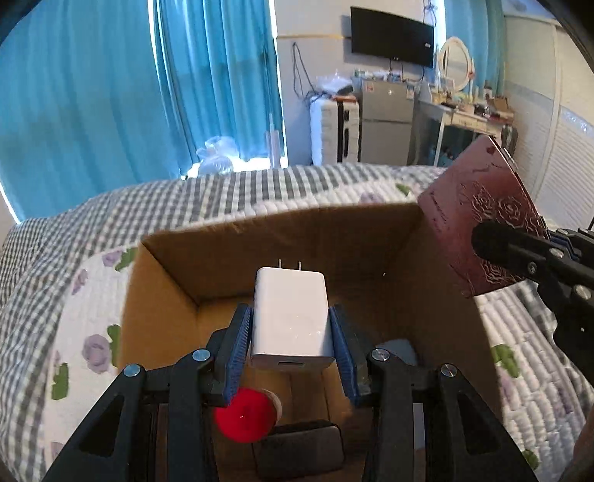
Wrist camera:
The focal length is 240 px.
Prompt: If I'm looking through this camera, how far away is the spot at (454, 311)? (in metres)
Response: Approximately 0.13 m

Prompt: Depth to the spot at (353, 130), please. (in metres)
Response: Approximately 1.44 m

Prompt: From this vantage point, how far off is the spot at (370, 139)? (in metres)
Response: Approximately 1.52 m

Prompt: Let me know the depth of the spot at (345, 341). (in metres)
Response: Approximately 0.09 m

Prompt: Q: distance between the spot at (412, 283) and the spot at (258, 125)? (in metres)
Response: Approximately 1.99 m

Prompt: Which one is more distant from the lens: the spot at (258, 125) or the spot at (399, 116)?
Response: The spot at (258, 125)

